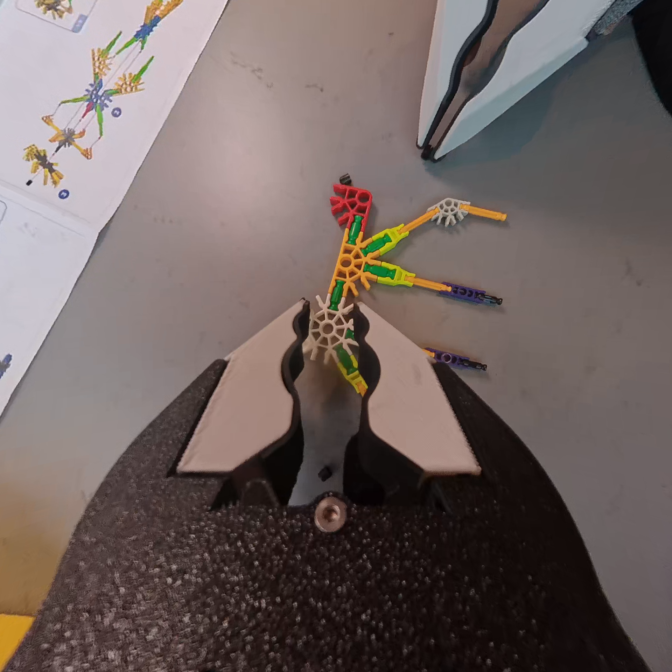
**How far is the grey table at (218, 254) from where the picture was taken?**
Roughly 167 millimeters.

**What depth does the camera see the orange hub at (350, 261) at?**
Roughly 157 millimeters.

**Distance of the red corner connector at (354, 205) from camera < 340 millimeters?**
yes

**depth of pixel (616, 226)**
151 millimeters.

